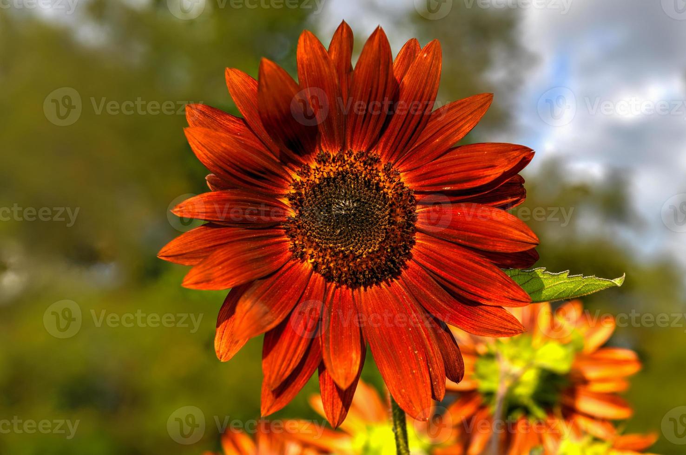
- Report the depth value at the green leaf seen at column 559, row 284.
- 0.206 m
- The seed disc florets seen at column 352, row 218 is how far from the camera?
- 0.262 m
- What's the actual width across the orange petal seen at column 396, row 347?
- 0.018 m
